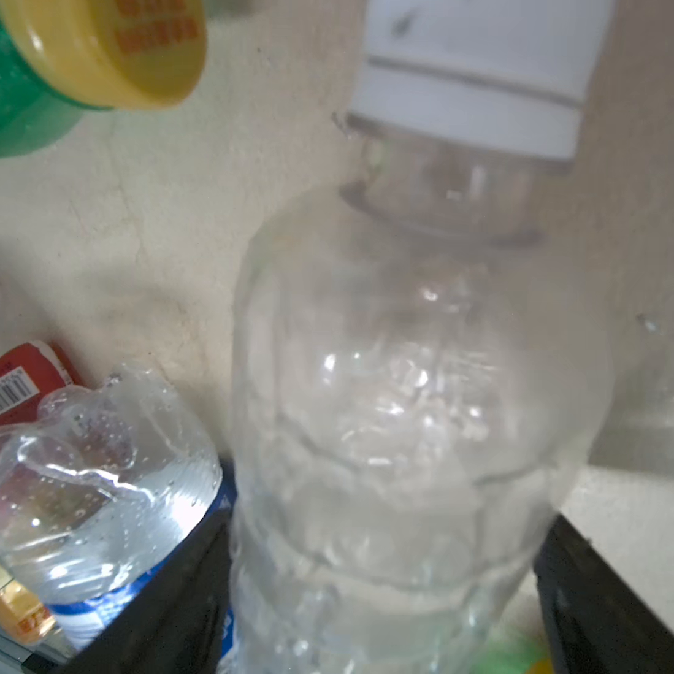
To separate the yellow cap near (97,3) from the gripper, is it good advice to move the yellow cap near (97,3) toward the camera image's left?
Yes.
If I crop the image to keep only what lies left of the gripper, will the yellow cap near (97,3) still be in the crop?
Yes.
